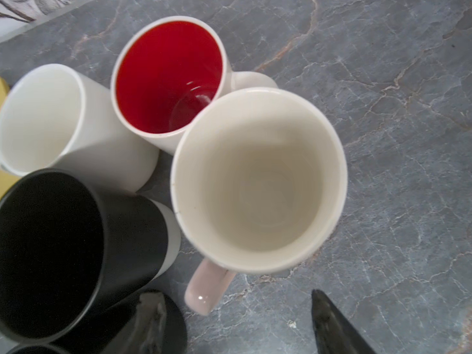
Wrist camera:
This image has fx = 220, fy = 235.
If I drag the black mug @ x=65, y=280 straight away from the red-lined mug @ x=173, y=73, which way does it move in the image, right or left?
left
Coming at the red-lined mug @ x=173, y=73 from the side opposite the black mug @ x=65, y=280: is that the left or right in the camera image?
right
